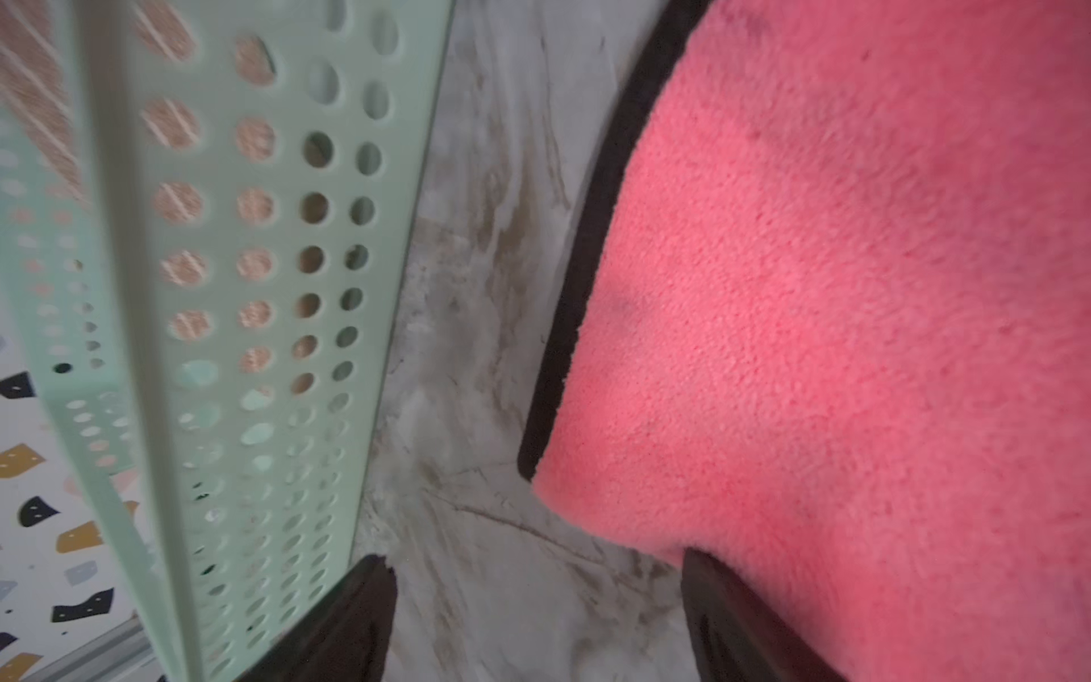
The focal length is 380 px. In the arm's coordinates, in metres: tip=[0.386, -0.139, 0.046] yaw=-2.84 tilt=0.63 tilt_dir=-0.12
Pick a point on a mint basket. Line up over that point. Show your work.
Mint basket: at (249, 354)
Spot straight below the gripper: (594, 500)
Error right in the image: about -0.078 m
Error up in the image: about 0.045 m
Image right, in the arm's axes = (cos(yaw), sin(yaw)) = (cos(-2.84), sin(-2.84)) = (-0.955, -0.297)
Image up, in the arm's axes = (-sin(yaw), cos(yaw)) = (0.297, -0.955)
Move = error right * image right + error up * image up = -0.078 * (-0.955, -0.297) + 0.045 * (0.297, -0.955) = (0.088, -0.020) m
New position = tip + move = (0.386, -0.139) + (0.088, -0.020) = (0.474, -0.159) m
Length of the move = sqrt(0.088^2 + (-0.020)^2) = 0.090 m
Lined up already (within 0.02 m)? 0.090 >= 0.02, so no
